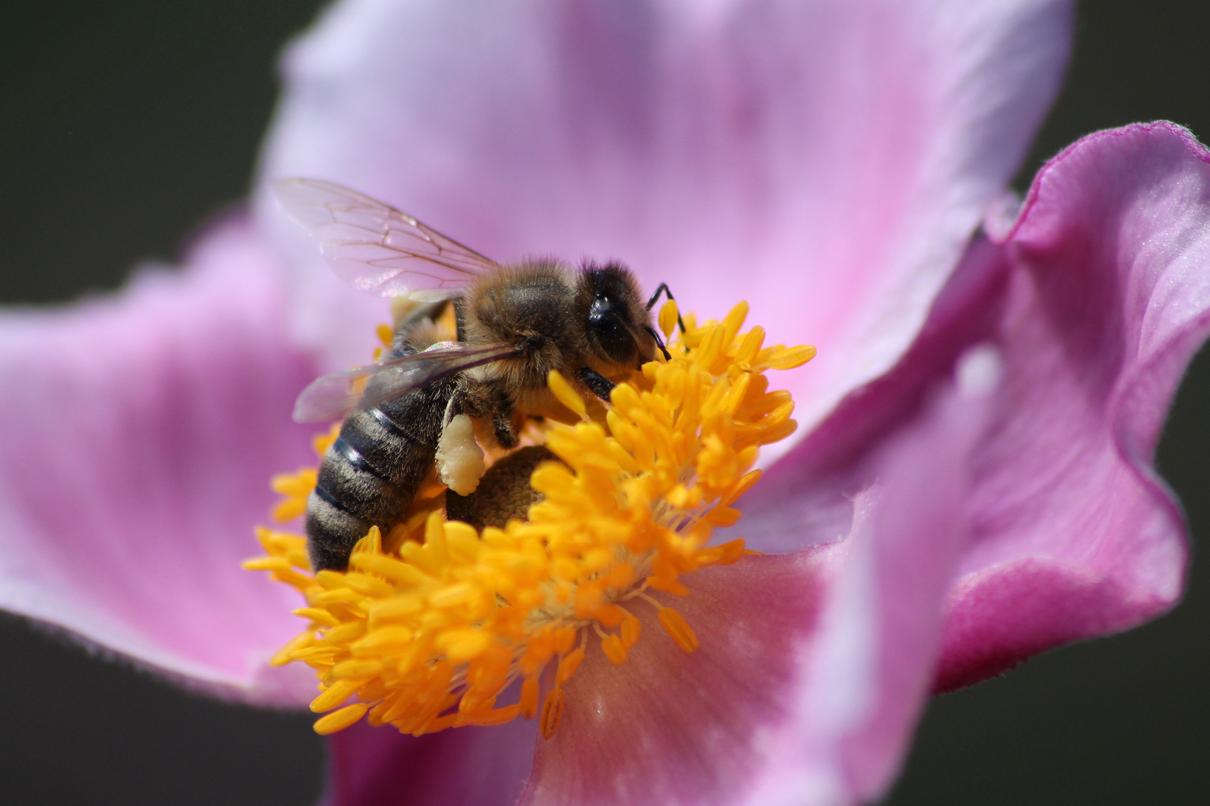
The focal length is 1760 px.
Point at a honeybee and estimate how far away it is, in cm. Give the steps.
Location: (447, 372)
Endpoints: (309, 498), (618, 263)
Size in the image = sqrt((618 - 309)^2 + (498 - 263)^2) = 388 px
Real size: about 1.1 cm
Depth = focal length * real size / size in the image = 1760 * 1.1 / 388 = 5.0 cm
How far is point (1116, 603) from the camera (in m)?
0.045
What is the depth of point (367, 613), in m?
0.051
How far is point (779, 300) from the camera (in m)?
0.063
